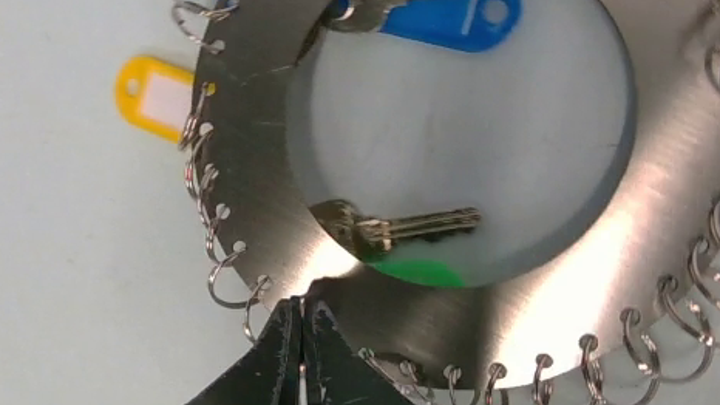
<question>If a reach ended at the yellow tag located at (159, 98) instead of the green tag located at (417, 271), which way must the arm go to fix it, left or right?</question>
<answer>right</answer>
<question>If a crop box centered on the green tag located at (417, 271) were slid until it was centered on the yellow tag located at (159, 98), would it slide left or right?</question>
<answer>left</answer>
